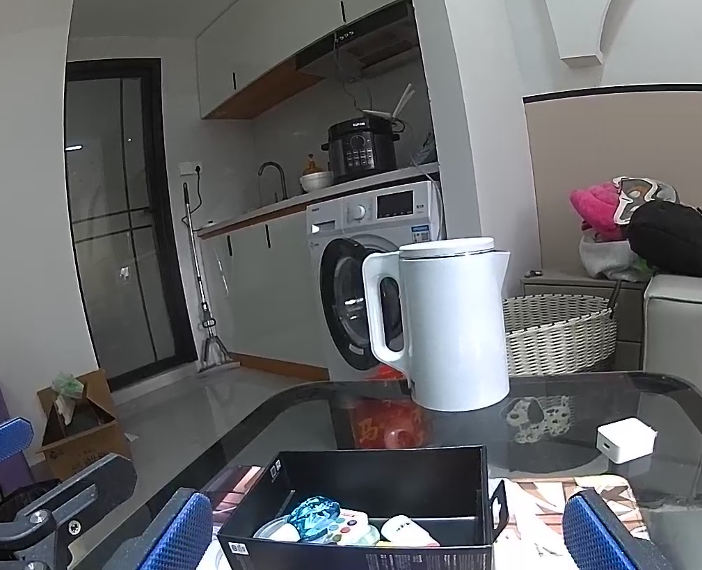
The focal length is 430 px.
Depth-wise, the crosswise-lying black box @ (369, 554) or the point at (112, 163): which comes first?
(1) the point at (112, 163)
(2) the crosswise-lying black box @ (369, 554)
(2)

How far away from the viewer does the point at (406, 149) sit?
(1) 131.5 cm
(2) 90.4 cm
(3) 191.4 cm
(3)

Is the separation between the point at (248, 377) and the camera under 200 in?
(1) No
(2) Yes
(2)

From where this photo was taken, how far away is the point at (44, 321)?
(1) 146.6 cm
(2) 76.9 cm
(1)

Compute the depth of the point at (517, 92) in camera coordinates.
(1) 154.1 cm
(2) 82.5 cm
(1)

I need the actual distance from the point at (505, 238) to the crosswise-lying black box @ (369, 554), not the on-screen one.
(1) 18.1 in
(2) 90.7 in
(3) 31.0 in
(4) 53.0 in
(4)

